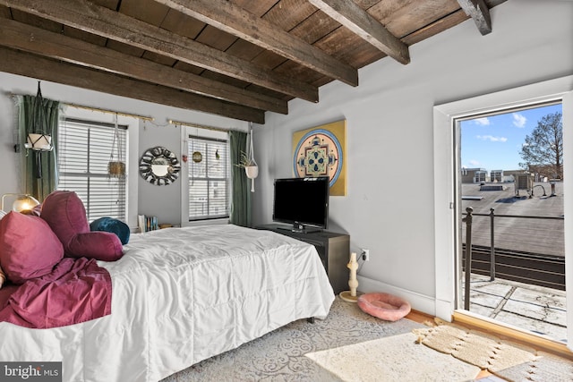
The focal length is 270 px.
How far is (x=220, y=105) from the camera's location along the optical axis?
13.3 ft

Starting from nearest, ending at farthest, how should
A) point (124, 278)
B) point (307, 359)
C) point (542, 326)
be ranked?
point (124, 278) < point (307, 359) < point (542, 326)

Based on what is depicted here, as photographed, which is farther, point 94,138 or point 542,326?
point 94,138

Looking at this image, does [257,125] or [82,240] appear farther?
[257,125]

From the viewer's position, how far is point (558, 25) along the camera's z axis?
1.83 m

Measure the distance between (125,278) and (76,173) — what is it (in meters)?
2.58

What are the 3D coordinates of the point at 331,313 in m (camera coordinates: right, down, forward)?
(0.42, 1.14, 2.51)

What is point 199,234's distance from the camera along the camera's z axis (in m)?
2.46

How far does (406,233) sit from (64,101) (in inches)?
159

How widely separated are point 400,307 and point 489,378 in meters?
0.91

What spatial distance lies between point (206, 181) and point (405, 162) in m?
2.96

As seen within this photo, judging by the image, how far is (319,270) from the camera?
2283mm

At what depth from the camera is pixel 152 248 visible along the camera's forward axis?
1.88 metres

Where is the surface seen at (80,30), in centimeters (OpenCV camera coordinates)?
(-176, -137, 230)

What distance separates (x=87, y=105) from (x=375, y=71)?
134 inches

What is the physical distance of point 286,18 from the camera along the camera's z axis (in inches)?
86.4

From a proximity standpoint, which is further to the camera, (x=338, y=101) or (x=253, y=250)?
(x=338, y=101)

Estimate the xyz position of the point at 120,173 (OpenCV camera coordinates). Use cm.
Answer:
(-211, -23, 342)

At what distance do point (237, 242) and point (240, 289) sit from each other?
39 cm

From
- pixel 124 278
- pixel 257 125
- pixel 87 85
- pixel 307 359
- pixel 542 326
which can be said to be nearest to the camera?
pixel 124 278

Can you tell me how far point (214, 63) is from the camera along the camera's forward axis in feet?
8.54

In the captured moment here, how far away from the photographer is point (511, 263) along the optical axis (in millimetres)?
3352

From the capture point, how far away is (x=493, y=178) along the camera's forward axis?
2.96 m
